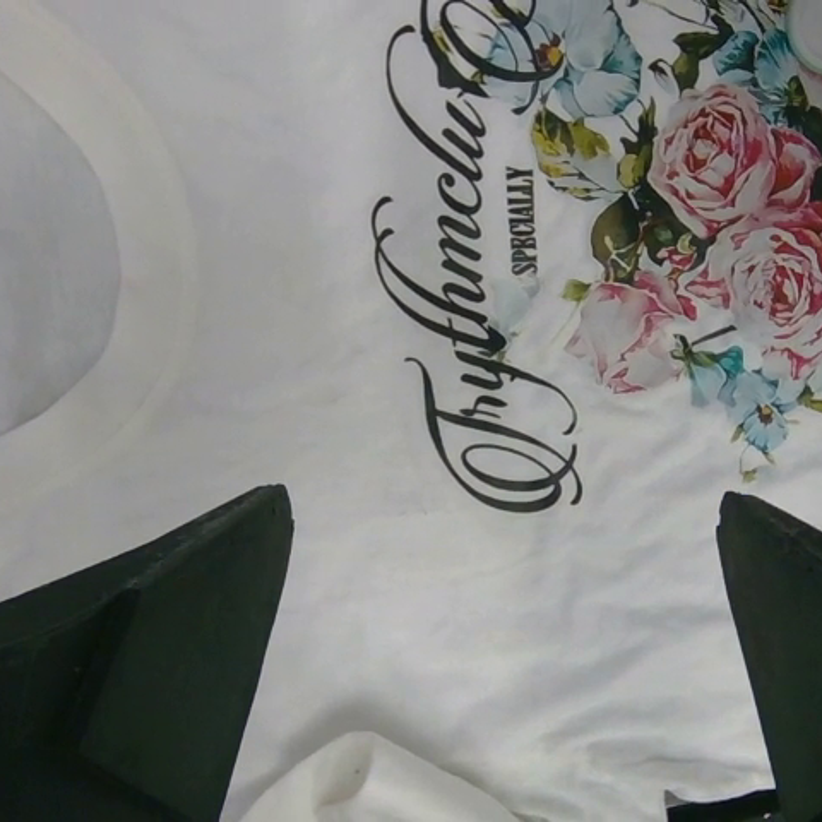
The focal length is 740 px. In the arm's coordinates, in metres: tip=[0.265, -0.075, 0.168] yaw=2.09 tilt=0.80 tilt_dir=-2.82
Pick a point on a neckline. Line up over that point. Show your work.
Neckline: at (9, 33)
Where the gripper would land: (431, 425)
Error right in the image ≈ -0.145 m
Error up in the image ≈ 0.139 m
Image right, in the arm's axes = (cos(yaw), sin(yaw)) = (cos(2.09), sin(2.09)) = (-0.496, 0.868)
Image up, in the arm's axes = (-sin(yaw), cos(yaw)) = (-0.868, -0.496)
Move = error right * image right + error up * image up = -0.145 * (-0.496, 0.868) + 0.139 * (-0.868, -0.496) = (-0.049, -0.195) m
New position = tip + move = (0.265, -0.075) + (-0.049, -0.195) = (0.216, -0.270) m
Length of the move = sqrt((-0.049)^2 + (-0.195)^2) = 0.201 m
Lined up before moving (within 0.02 m)? 0.201 >= 0.02, so no
